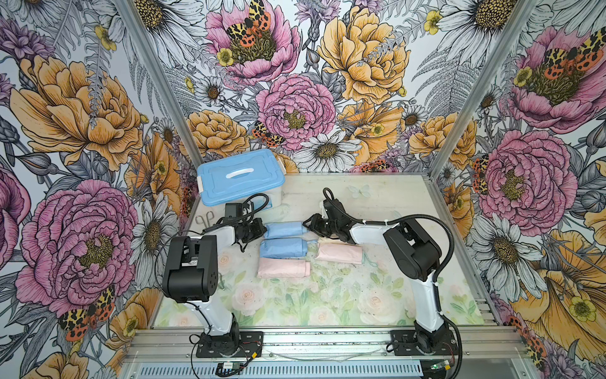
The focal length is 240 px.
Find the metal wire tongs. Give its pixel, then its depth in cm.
(209, 211), 107.9 cm
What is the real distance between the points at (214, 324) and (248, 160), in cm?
66.5
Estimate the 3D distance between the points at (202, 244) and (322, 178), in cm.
81.2
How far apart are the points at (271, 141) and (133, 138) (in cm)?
53.5
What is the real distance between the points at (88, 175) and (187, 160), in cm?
51.6
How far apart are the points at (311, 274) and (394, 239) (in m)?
0.428
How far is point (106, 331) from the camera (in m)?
0.667
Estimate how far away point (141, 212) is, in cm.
81.0
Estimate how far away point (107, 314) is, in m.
0.671
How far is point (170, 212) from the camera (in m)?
0.978
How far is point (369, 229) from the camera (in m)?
0.679
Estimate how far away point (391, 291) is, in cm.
86.7
